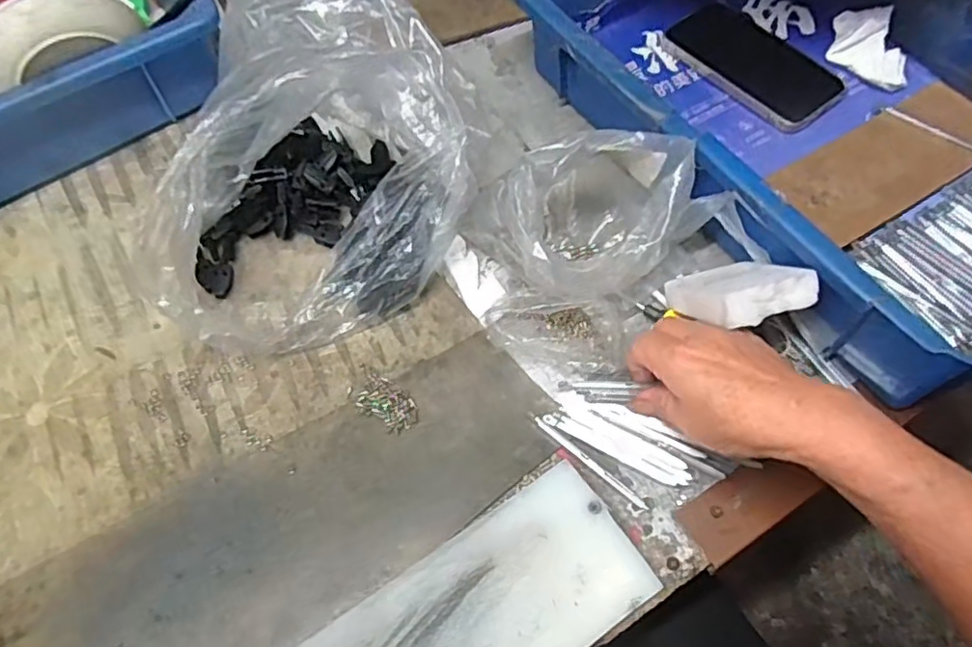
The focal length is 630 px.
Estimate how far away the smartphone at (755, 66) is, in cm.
52.5
